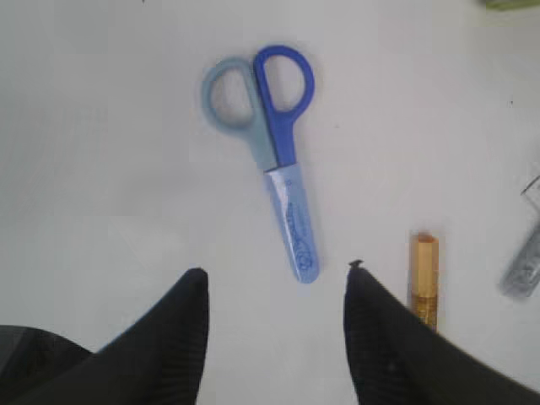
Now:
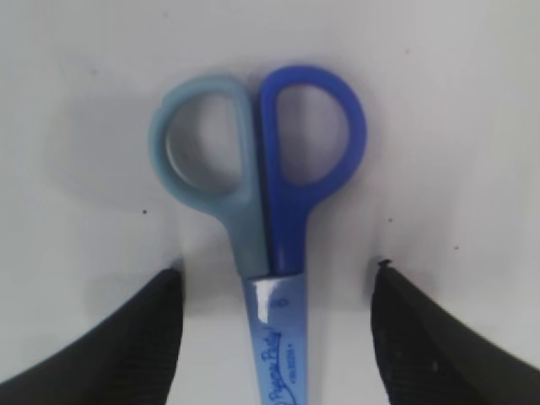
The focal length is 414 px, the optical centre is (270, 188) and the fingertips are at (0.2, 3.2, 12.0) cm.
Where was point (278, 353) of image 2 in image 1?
[292, 216]
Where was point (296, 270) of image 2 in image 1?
[293, 162]
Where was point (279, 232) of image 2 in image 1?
[279, 139]
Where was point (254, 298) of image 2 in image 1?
[271, 183]
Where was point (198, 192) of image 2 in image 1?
[231, 125]
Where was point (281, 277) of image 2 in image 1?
[285, 167]
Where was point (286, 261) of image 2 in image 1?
[286, 157]
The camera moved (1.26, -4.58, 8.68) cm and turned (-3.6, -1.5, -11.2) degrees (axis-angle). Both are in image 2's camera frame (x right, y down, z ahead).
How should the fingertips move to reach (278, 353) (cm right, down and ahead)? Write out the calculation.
In image 1: (292, 216)
Lens distortion: small
Without the rotation = (292, 216) rotated by (3.6, 1.5, 11.2) degrees = (299, 195)
Parallax in y = 195 - 353 = -158 px
Pixels from centre = 195 - 188 = 7 px
Depth = (focal length · move down - pixels from centre · move ahead) / parallax = (414 · (-4.58) - 7 · 8.68) / (-158) = (-1896.12 - 60.76) / (-158) = -1956.88 / (-158) = 12.4 cm
Right of the camera = (x - centre x) · depth / focal length = (278 - 270) · 12.4 / 414 = 0.2 cm
Down from the camera = (y - centre y) · depth / focal length = (353 - 188) · 12.4 / 414 = 4.9 cm
Offset = (right, down, depth) - fingertips = (0.2, 4.9, 12.4) - (0.2, 3.2, 12.0) = (0.0, 1.7, 0.4) cm
Would closing now pinch that exact spot? maybe
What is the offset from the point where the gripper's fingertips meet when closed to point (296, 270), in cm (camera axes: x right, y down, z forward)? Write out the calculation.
In image 1: (293, 162)
Lens distortion: small
Without the rotation = (293, 162) rotated by (3.6, 1.5, 11.2) degrees = (311, 142)
Parallax in y = 142 - 270 = -128 px
Pixels from centre = 142 - 188 = -46 px
Depth = (focal length · move down - pixels from centre · move ahead) / parallax = (414 · (-4.58) - (-46) · 8.68) / (-128) = (-1896.12 - (-399.28)) / (-128) = -1496.84 / (-128) = 11.7 cm
Right of the camera = (x - centre x) · depth / focal length = (296 - 270) · 11.7 / 414 = 0.7 cm
Down from the camera = (y - centre y) · depth / focal length = (270 - 188) · 11.7 / 414 = 2.3 cm
Offset = (right, down, depth) - fingertips = (0.7, 2.3, 11.7) - (0.2, 3.2, 12.0) = (0.5, -0.9, -0.3) cm
Would closing now pinch that exact spot? yes
